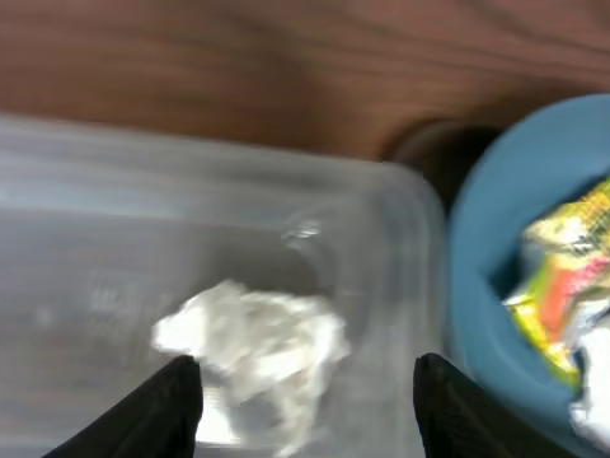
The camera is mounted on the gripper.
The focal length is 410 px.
> Is it the crumpled white tissue at (257, 342) or the surface at (75, 318) that's closer to the camera?
The crumpled white tissue at (257, 342)
> Depth to the yellow-green wrapper at (587, 260), please. No need to be exact.
9in
> I need to know: is the surface at (174, 417) nearer the camera than the dark blue plate at (486, 266) is? (Y/N)
Y
> What's the z-distance of the surface at (323, 235) from the camera? No need to be exact.
9in
> Compared with the surface at (36, 143), is the surface at (483, 431) farther from the camera? (Y/N)
N
> The surface at (146, 346) is how far from the camera? No need to be exact.
8in
> Can you tell if the surface at (164, 253) is more than 5in away from the camera? (Y/N)
Y
> Estimate the true distance between the dark blue plate at (486, 266) and the yellow-green wrapper at (587, 260). No need to be exact.
2in
